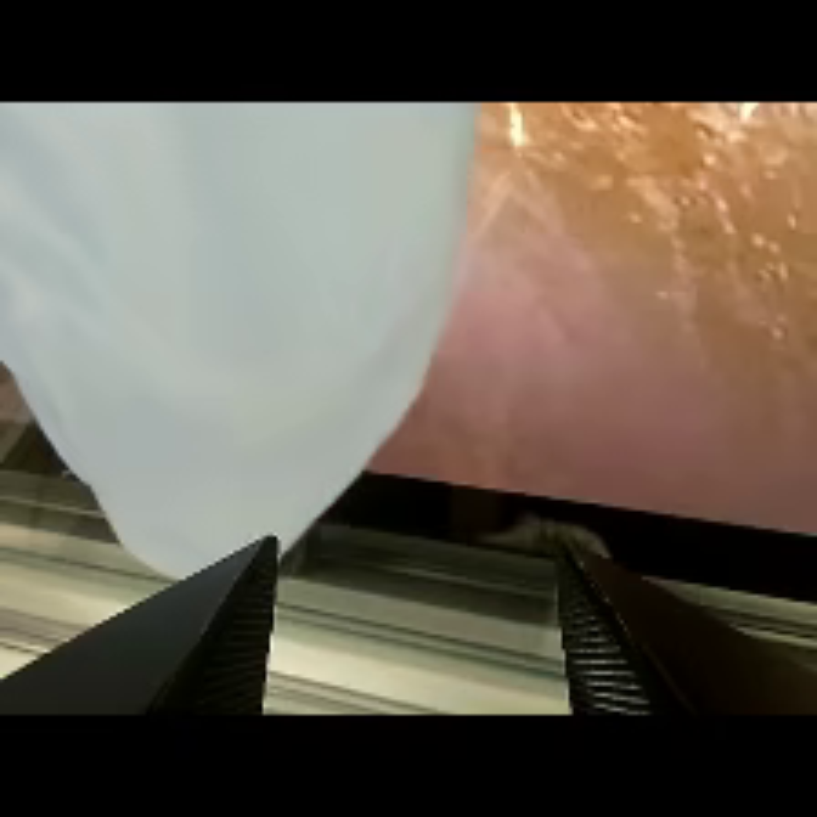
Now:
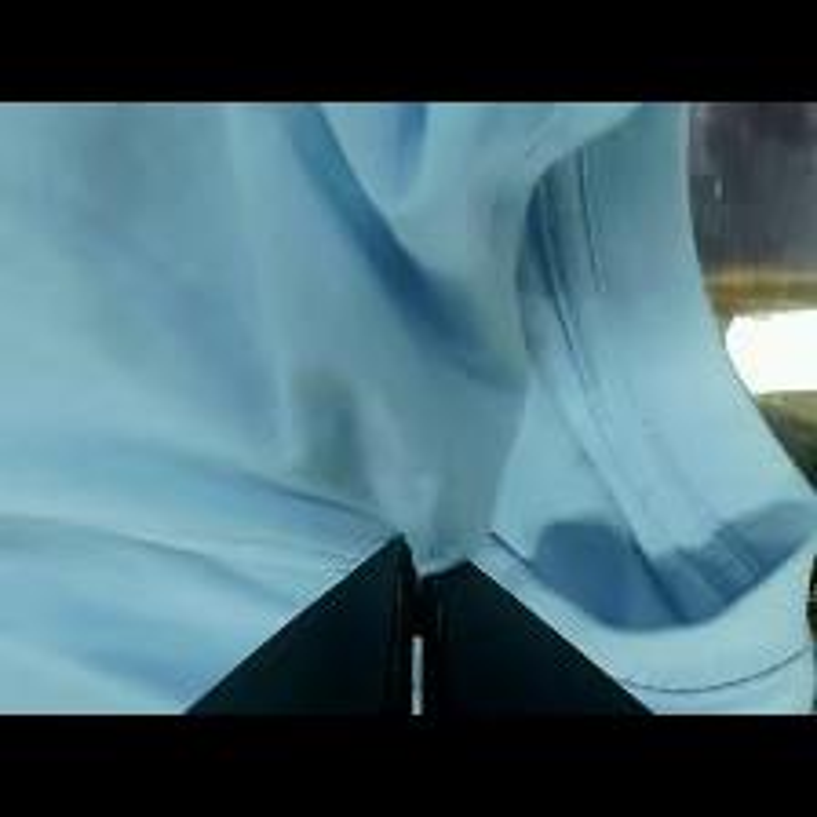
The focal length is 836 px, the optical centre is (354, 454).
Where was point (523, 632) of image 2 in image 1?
on the gripper
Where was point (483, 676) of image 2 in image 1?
on the gripper
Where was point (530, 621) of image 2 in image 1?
on the gripper
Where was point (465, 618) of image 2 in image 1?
on the gripper
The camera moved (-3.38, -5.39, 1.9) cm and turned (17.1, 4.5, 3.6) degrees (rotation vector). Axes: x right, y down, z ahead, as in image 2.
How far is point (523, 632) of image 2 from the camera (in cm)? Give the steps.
In image 1: it moves with the camera, so can't triangulate
Depth by eye ≈ 12.7 cm
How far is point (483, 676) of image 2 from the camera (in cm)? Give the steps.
In image 1: it moves with the camera, so can't triangulate
Depth by eye ≈ 11.5 cm
